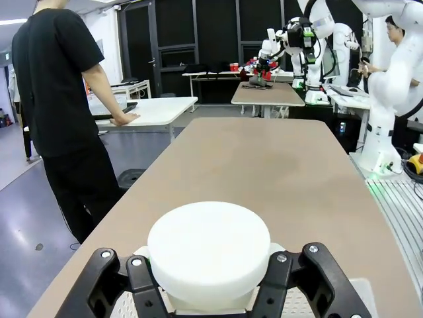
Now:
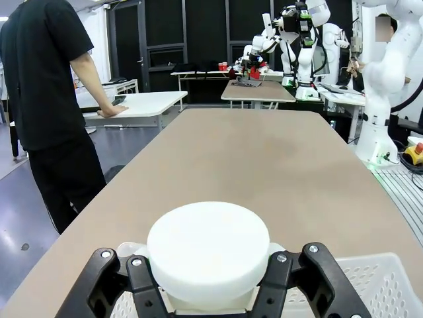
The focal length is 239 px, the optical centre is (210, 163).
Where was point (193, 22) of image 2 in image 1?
[204, 22]
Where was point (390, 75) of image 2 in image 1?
[394, 88]
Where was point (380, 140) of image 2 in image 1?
[383, 151]
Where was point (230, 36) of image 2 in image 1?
[241, 36]
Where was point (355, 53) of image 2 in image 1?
[365, 53]
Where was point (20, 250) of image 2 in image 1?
[34, 250]
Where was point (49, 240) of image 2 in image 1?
[63, 241]
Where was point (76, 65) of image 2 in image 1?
[87, 76]
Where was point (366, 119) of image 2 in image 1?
[370, 130]
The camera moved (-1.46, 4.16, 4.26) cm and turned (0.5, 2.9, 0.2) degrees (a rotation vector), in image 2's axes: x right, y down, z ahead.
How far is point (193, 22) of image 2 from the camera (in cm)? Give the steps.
Same point in image 1: (204, 22)
Lens distortion: too large to triangulate
Depth by eye ≈ 439.1 cm
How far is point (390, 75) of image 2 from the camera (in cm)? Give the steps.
Same point in image 1: (394, 88)
Lens distortion: too large to triangulate
Depth by eye ≈ 59.7 cm
